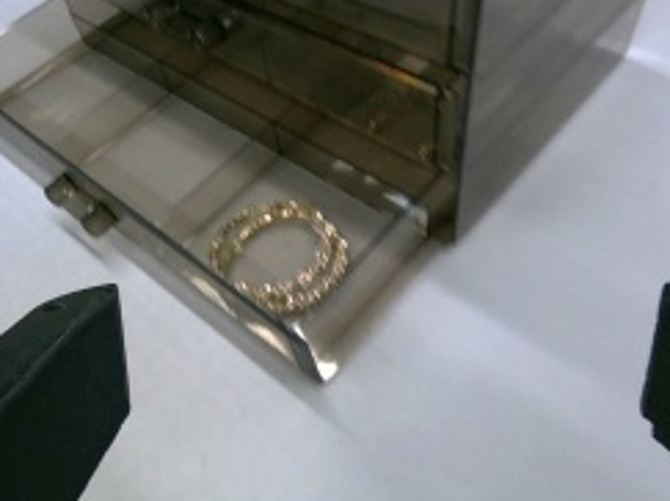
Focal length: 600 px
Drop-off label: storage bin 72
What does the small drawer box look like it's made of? It looks like smoky, see-through plastic.
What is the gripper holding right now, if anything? The gripper isn't holding anything; its jaws are open and empty.
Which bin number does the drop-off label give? The label gives bin 72.
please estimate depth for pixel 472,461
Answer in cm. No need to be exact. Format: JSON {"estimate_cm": 17}
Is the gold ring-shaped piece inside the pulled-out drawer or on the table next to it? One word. Inside
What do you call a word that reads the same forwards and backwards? A palindrome
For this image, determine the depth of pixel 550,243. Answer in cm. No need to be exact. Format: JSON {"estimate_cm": 21}
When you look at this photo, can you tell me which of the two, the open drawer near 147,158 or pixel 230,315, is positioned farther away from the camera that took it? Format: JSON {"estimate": "open drawer near 147,158"}
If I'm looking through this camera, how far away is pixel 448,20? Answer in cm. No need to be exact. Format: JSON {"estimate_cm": 15}
